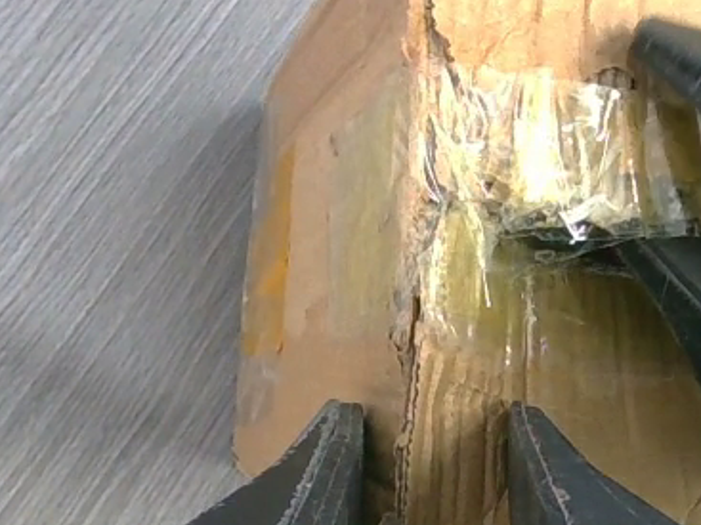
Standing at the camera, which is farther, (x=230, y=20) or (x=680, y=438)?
(x=230, y=20)

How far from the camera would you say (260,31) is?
324 millimetres

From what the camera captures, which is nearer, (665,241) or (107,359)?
(665,241)

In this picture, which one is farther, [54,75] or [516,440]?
[54,75]

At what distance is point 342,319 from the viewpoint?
15.6 centimetres

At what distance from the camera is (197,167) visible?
30.8 cm

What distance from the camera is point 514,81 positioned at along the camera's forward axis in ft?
0.469

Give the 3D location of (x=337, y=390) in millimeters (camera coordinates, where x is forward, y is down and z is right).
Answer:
(156, 27, -3)

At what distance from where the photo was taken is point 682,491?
0.481 ft

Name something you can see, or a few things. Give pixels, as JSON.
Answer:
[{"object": "clear tape", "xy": [577, 153]}]

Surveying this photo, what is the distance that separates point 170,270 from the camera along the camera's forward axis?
298mm

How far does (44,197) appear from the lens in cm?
29.2

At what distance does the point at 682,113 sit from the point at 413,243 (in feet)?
0.221

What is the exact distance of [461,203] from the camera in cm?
13.6

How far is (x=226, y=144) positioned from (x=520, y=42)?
18.6cm

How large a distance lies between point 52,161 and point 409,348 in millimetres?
209

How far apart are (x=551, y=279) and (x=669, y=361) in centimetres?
3.3

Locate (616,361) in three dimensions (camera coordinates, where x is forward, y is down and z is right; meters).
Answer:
(0.148, 0.020, 0.055)
